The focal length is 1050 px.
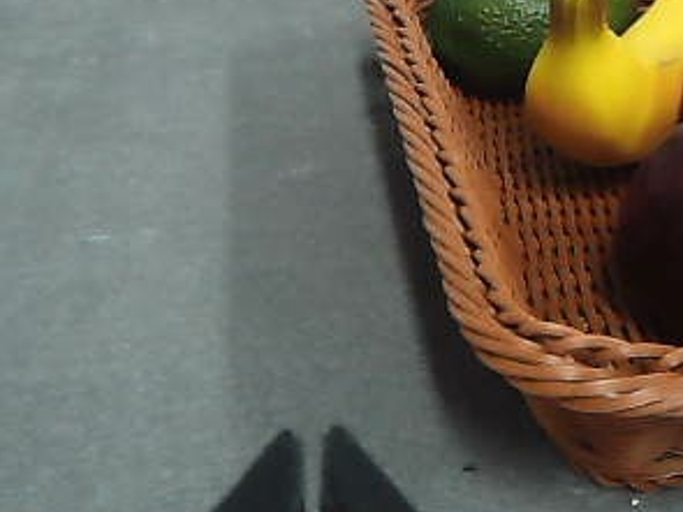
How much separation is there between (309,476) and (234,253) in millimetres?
105

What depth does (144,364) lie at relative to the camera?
318 mm

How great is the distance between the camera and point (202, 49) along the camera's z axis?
1.650ft

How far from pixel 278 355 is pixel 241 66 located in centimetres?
20.7

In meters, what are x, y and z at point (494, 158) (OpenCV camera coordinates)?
(0.058, -0.037, 0.397)

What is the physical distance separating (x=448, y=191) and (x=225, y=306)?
0.313 ft

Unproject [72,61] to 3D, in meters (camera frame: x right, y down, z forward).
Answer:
(-0.128, -0.093, 0.495)

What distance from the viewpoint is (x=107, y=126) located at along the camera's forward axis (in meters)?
0.442

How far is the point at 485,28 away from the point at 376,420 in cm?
18.1

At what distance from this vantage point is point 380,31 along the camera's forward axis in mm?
375

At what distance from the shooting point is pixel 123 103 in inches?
18.03

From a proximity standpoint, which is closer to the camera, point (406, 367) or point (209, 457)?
point (209, 457)

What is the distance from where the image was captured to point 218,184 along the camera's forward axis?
402mm

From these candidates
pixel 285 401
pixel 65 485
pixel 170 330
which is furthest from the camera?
pixel 170 330

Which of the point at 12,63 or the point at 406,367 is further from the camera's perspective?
the point at 12,63

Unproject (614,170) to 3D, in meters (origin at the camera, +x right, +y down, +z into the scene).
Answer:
(0.099, -0.031, 0.383)

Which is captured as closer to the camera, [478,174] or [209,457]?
[209,457]

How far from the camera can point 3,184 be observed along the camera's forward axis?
0.404 m

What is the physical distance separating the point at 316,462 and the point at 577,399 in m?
0.088

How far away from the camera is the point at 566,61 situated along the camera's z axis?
325mm

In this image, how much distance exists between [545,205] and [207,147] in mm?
141

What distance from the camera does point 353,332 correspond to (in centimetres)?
32.9

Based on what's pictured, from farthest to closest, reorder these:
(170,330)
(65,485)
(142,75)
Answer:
(142,75) → (170,330) → (65,485)
